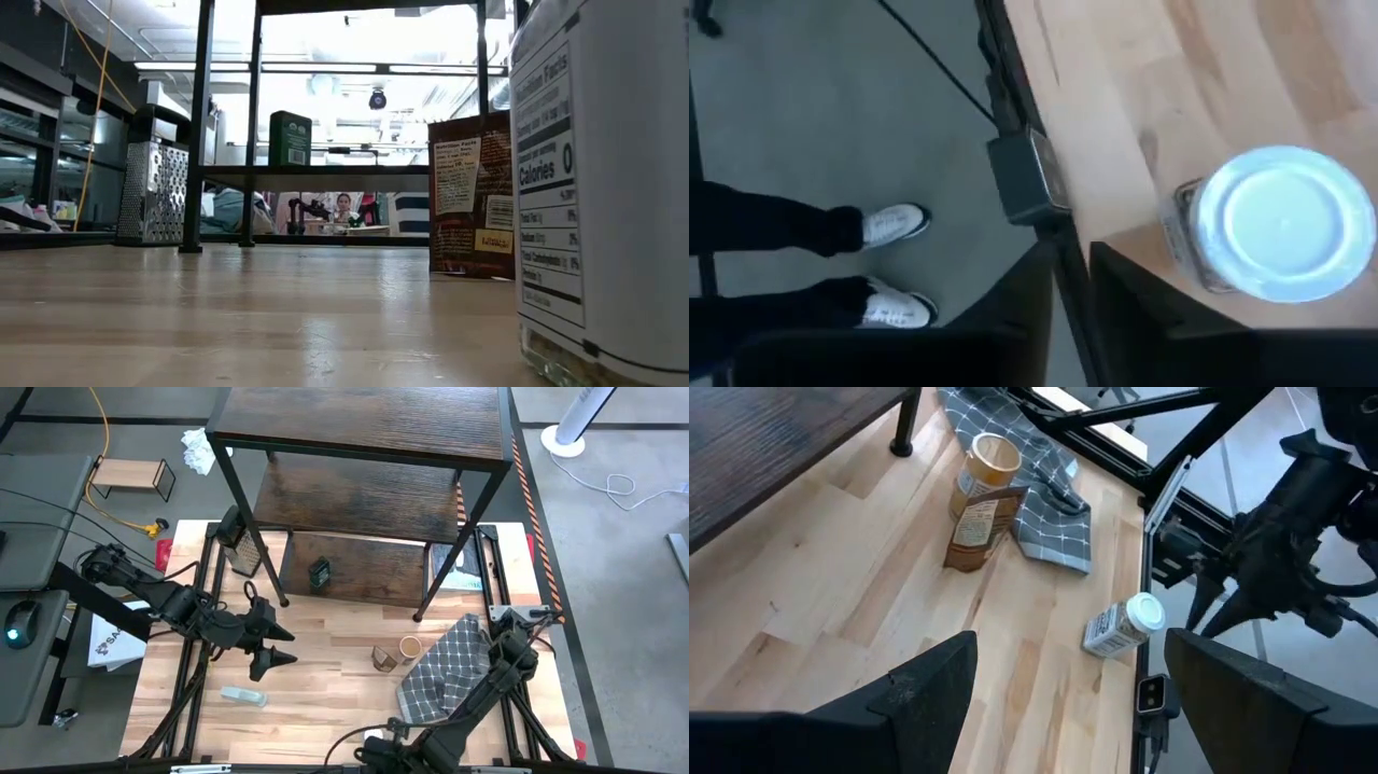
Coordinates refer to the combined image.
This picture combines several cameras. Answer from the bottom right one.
Find the true width of the white-capped jar at column 1122, row 626. Reply in plain English. Answer: Roughly 55 millimeters.
what depth is the white-capped jar at column 1122, row 626 at
Reply in plain English. Answer: Close to 391 millimeters.
